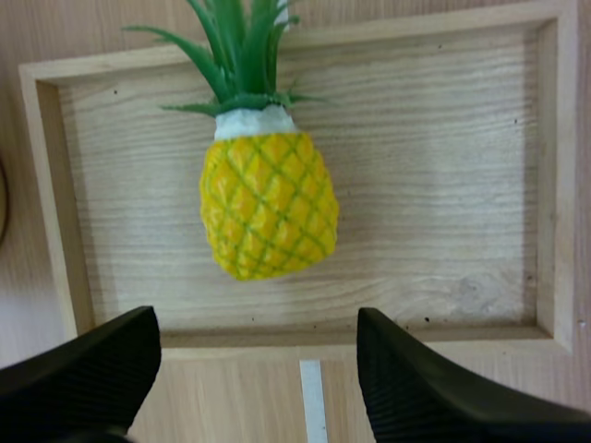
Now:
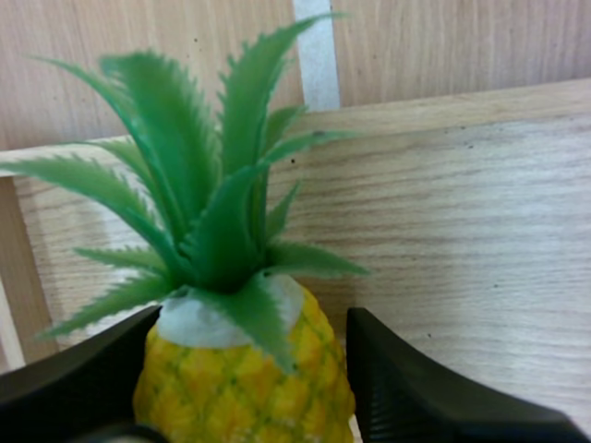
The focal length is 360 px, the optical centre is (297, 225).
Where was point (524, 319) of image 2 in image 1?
[407, 176]
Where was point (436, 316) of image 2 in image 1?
[352, 177]
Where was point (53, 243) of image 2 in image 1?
[84, 137]
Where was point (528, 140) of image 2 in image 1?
[401, 57]
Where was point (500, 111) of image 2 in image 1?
[376, 30]
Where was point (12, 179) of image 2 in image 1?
[57, 88]
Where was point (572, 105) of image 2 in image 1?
[414, 27]
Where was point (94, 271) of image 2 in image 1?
[114, 158]
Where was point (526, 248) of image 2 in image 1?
[405, 127]
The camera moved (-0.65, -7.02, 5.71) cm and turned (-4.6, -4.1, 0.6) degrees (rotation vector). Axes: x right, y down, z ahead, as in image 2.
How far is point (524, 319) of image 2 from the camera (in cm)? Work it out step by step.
Match in image 1: (407, 176)
Lens distortion: small
With the camera's turn undone = (407, 176) rotated by (4.6, 4.1, -0.6) degrees = (437, 143)
Disparity in y = 143 - 319 = -176 px
Pixels from centre = 143 - 225 = -82 px
Depth = (focal length · move down - pixels from centre · move ahead) / disparity = (360 · (-7.02) - (-82) · 5.71) / (-176) = (-2527.2 - (-468.22)) / (-176) = -2058.98 / (-176) = 11.7 cm
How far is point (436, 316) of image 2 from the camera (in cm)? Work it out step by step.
Match in image 1: (352, 177)
Lens distortion: small
With the camera's turn undone = (352, 177) rotated by (4.6, 4.1, -0.6) degrees = (379, 146)
Disparity in y = 146 - 316 = -170 px
Pixels from centre = 146 - 225 = -79 px
Depth = (focal length · move down - pixels from centre · move ahead) / disparity = (360 · (-7.02) - (-79) · 5.71) / (-170) = (-2527.2 - (-451.09)) / (-170) = -2076.11 / (-170) = 12.2 cm
